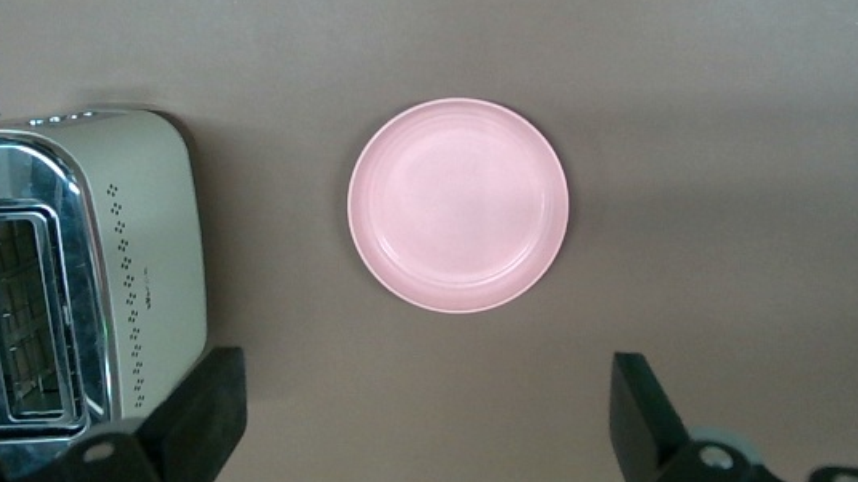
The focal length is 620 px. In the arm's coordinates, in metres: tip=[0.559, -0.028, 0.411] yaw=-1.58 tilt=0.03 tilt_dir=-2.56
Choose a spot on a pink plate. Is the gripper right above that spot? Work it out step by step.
Pink plate: pixel (458, 184)
Spot straight below the gripper: (450, 167)
Gap right in the image ≈ 0.007 m
Gap up in the image ≈ -0.016 m
Image right, in the arm's axes = (cos(yaw), sin(yaw)) = (cos(-1.58), sin(-1.58)) = (-0.009, -1.000)
Image up, in the arm's axes = (-sin(yaw), cos(yaw)) = (1.000, -0.009)
Move = gap right × image right + gap up × image up = 0.007 × (-0.009, -1.000) + (-0.016) × (1.000, -0.009) = (-0.016, -0.007) m
New position = tip + move = (0.559, -0.028) + (-0.016, -0.007) = (0.543, -0.035) m
Length of the move = √((-0.016)² + (-0.007)²) = 0.017 m
Lined up (within 0.02 m)? 0.017 < 0.02, so yes
